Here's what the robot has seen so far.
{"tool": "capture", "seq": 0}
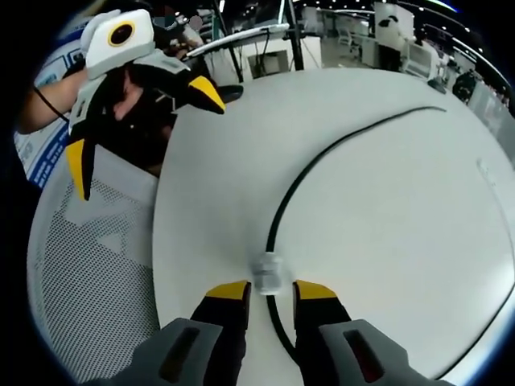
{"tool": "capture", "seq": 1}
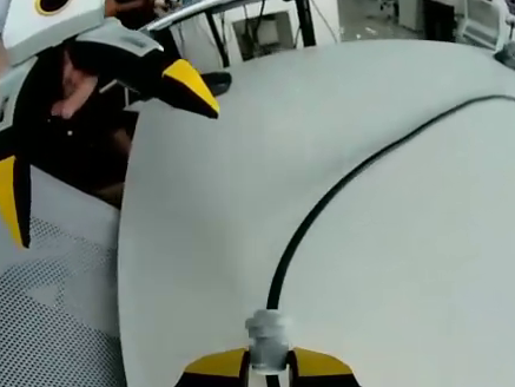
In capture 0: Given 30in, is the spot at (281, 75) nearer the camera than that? Yep.
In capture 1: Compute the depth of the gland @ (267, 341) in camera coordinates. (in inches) ~3.9in.
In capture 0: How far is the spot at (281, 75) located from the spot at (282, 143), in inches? ~11.6in.
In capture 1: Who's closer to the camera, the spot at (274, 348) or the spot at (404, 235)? The spot at (274, 348).
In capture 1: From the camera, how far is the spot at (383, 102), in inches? ~10.7in.
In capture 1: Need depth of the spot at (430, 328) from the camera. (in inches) ~4.6in.
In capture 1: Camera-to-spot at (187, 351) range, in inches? ~5.6in.
